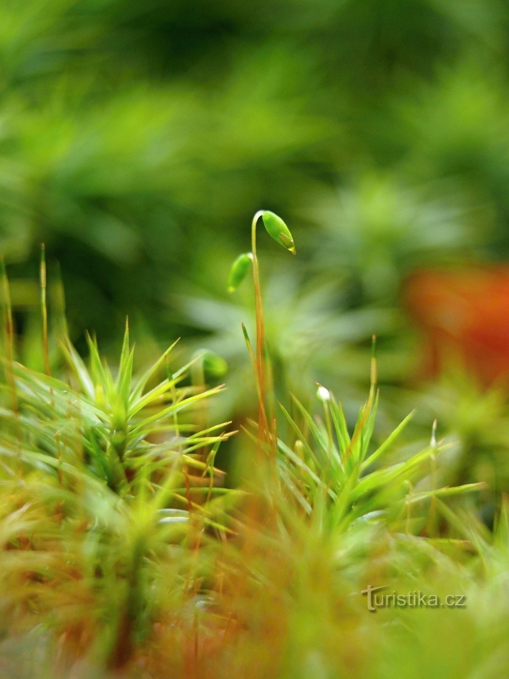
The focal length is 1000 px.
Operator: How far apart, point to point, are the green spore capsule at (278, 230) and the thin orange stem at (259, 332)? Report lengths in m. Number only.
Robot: 0.007
